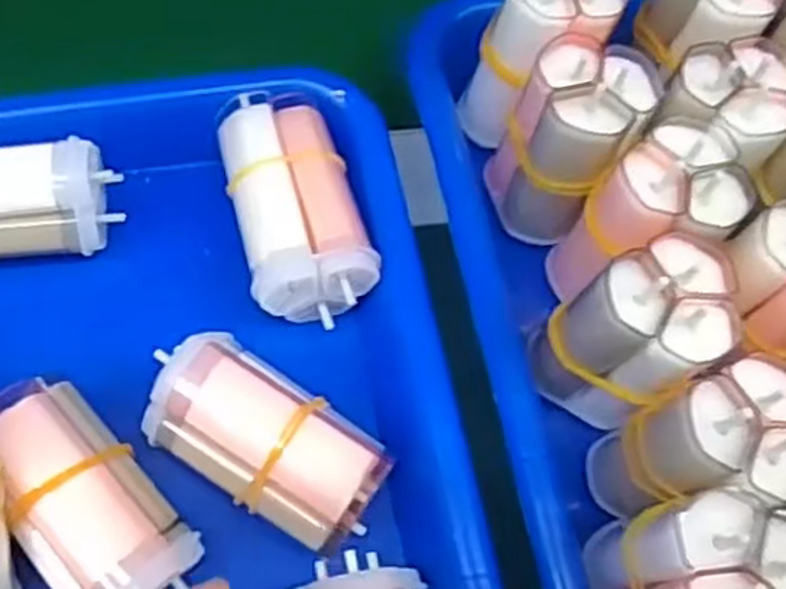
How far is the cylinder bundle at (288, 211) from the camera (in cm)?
28.1
